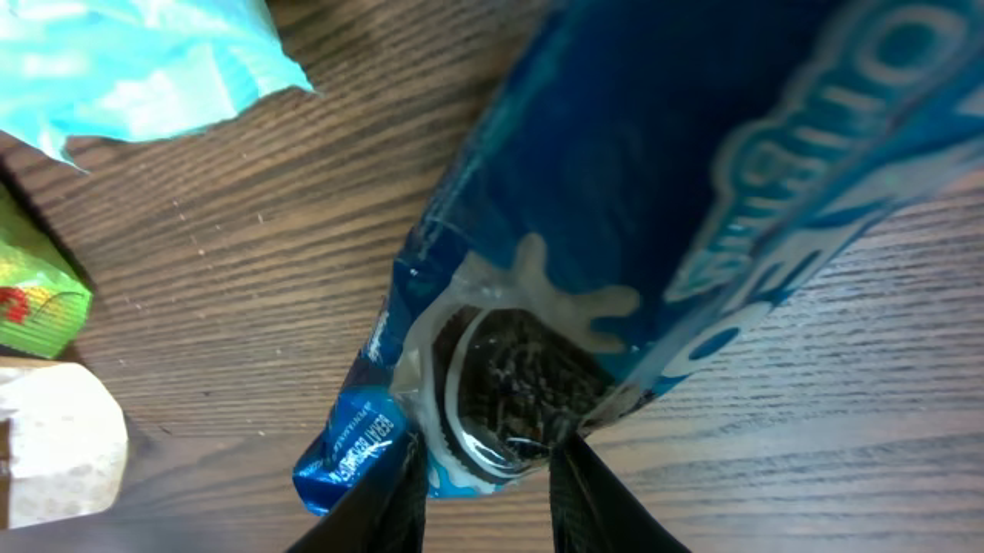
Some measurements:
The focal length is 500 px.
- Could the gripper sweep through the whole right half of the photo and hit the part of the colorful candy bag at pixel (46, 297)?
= no
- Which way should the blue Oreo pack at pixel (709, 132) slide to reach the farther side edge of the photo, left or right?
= left
